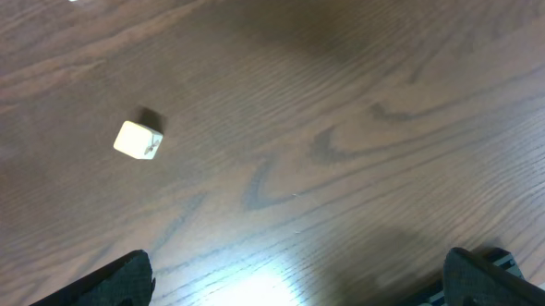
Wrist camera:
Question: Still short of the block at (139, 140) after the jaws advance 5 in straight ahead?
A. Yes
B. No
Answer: A.

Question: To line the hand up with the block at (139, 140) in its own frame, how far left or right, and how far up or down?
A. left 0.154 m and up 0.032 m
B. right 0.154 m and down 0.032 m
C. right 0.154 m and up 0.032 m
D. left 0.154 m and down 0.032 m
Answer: D.

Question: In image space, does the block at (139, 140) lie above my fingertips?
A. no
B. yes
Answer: B.

